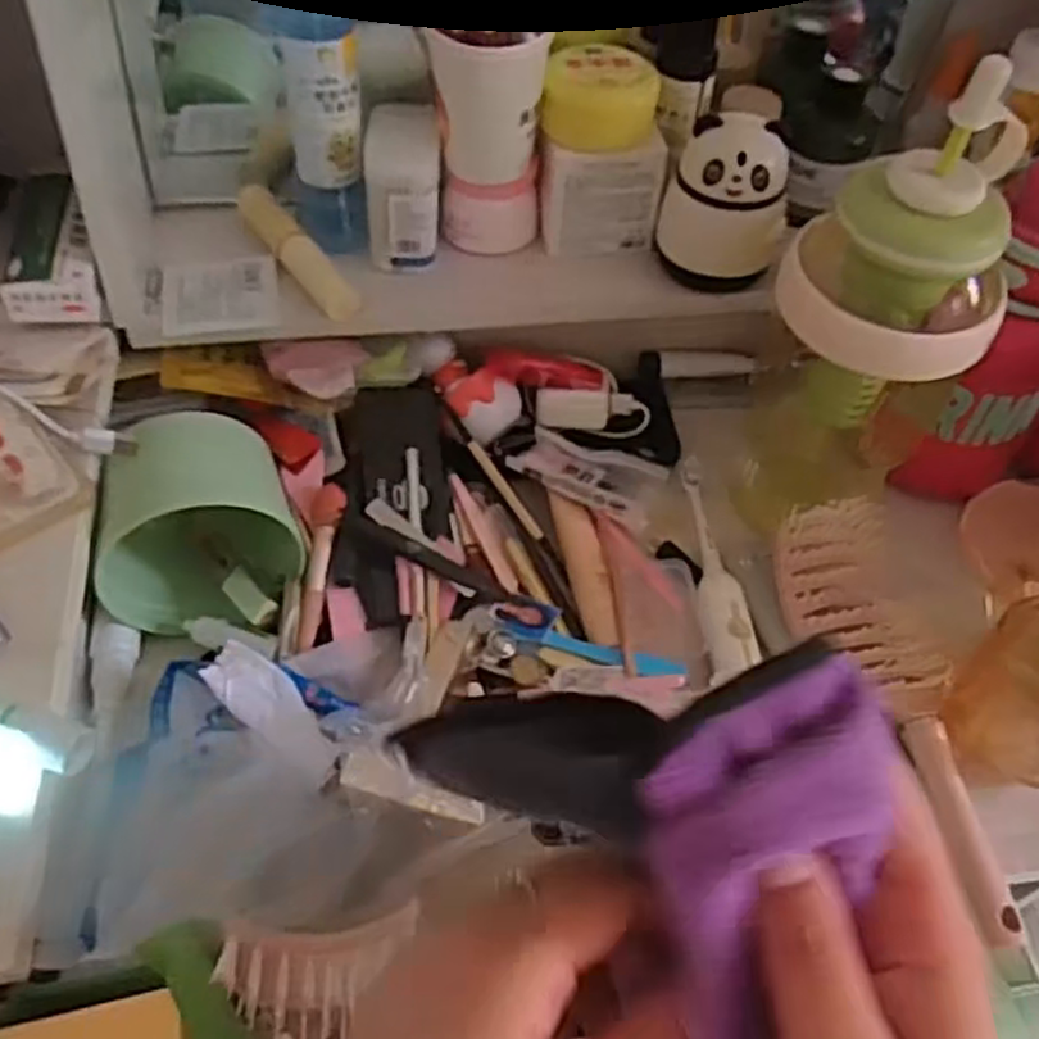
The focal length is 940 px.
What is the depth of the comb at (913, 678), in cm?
50.4
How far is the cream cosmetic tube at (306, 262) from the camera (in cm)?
57.3
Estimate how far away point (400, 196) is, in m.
0.550
